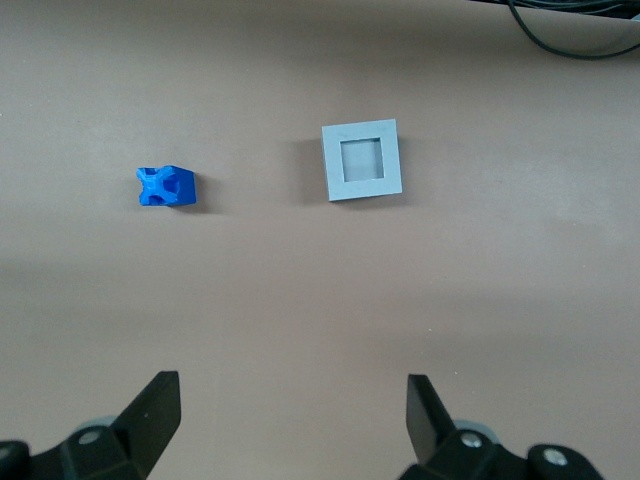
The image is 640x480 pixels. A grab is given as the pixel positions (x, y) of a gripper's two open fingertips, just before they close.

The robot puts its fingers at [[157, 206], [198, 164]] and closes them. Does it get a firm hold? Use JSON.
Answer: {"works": false, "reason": "finger_hits_object"}

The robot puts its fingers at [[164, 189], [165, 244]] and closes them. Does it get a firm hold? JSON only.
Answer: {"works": false, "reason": "finger_hits_object"}

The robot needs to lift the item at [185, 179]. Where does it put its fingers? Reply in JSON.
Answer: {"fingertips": [[162, 211], [164, 162]]}

